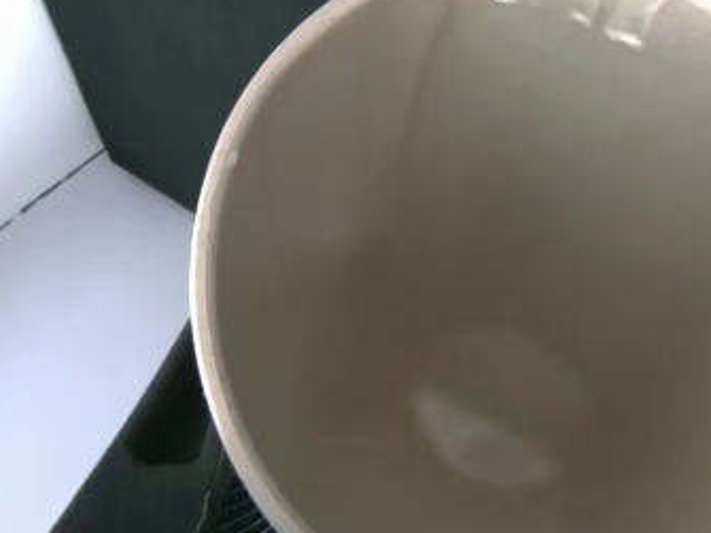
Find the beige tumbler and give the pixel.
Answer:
[542,287]

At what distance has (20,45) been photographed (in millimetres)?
513

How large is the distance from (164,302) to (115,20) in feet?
0.703

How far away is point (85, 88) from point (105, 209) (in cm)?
10.3

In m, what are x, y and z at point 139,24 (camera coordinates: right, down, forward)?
(-0.127, -0.144, 0.429)

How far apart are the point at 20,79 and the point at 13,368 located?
0.211 metres

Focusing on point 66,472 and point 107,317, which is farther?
point 107,317

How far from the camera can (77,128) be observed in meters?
0.599

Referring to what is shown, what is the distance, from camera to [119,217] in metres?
0.601

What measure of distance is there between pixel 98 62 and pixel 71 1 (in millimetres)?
48

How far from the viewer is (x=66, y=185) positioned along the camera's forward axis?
24.39 inches

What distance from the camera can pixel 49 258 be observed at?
0.585m

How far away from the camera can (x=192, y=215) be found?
599mm

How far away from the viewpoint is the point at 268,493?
7.1 cm

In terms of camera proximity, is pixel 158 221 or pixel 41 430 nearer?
pixel 41 430

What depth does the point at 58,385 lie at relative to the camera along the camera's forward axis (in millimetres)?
532

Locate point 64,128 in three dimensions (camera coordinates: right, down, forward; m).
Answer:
(-0.232, -0.111, 0.588)
